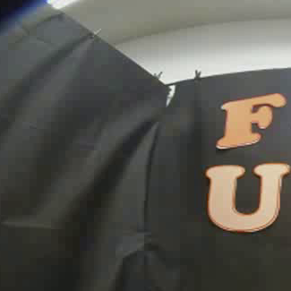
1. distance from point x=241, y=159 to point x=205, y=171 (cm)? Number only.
14.1
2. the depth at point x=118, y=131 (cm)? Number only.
112.4
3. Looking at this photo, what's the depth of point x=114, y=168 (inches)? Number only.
42.6
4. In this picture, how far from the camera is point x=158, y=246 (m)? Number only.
1.029
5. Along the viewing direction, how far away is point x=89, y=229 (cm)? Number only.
95.7
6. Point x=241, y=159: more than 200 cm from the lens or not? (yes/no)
no
